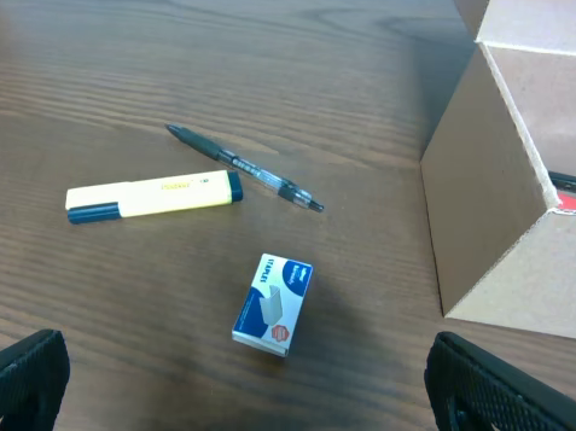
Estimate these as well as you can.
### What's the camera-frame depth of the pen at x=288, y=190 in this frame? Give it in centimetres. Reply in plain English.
Relative to the camera, the pen at x=288, y=190 sits at a depth of 27.8 centimetres.

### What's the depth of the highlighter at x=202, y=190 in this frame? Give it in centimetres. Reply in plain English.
Relative to the camera, the highlighter at x=202, y=190 sits at a depth of 26.7 centimetres.

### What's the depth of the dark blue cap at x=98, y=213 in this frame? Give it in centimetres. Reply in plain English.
Relative to the camera, the dark blue cap at x=98, y=213 sits at a depth of 25.6 centimetres.

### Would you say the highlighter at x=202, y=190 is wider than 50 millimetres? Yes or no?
no

